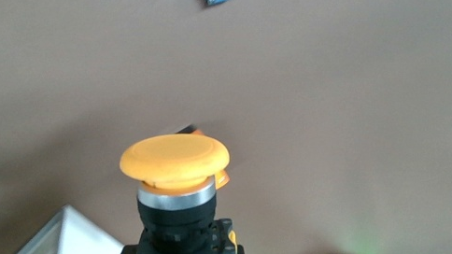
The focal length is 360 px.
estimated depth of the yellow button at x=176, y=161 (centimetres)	12.7
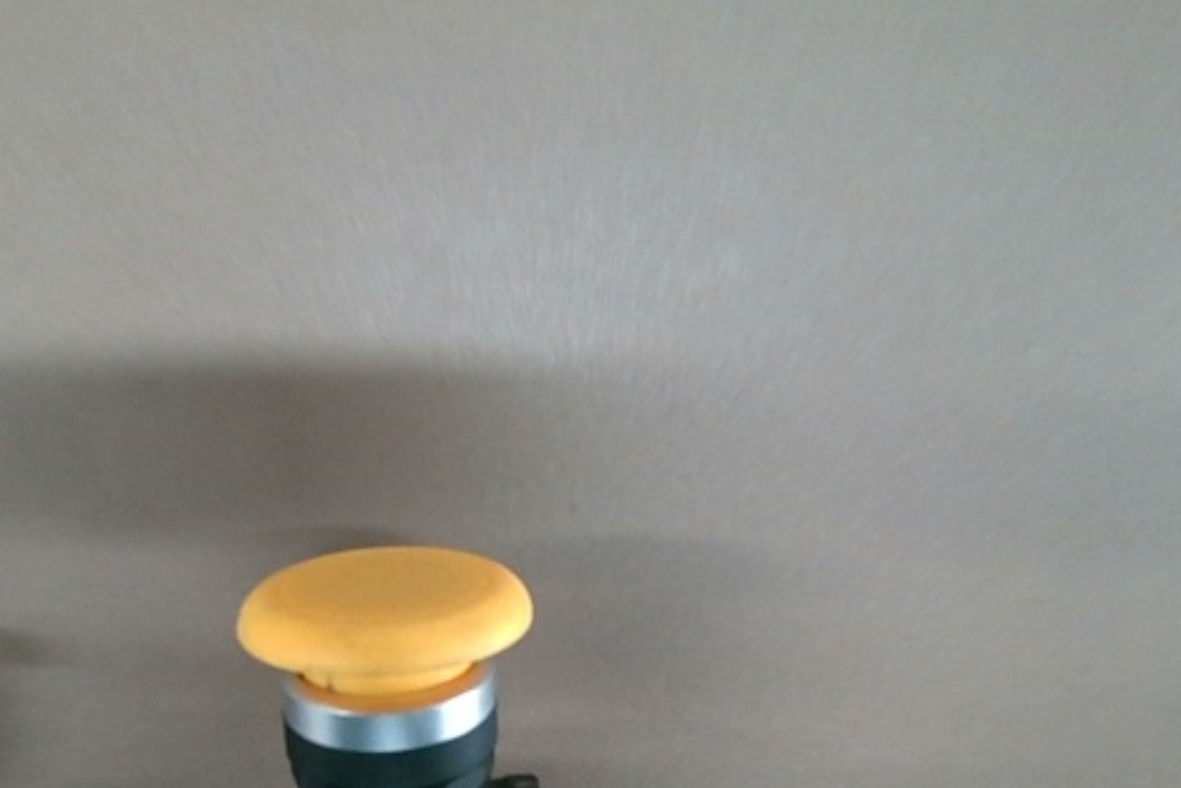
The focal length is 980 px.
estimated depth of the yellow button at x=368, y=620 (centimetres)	12.8
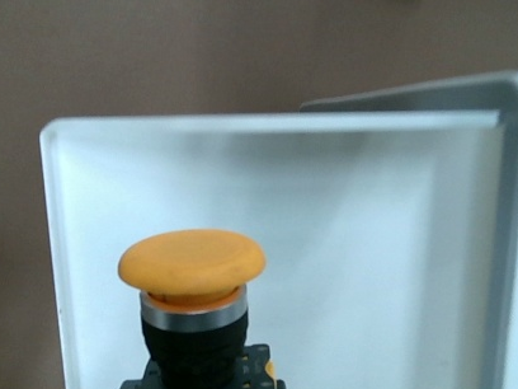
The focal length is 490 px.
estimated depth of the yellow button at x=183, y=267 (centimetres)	12.7
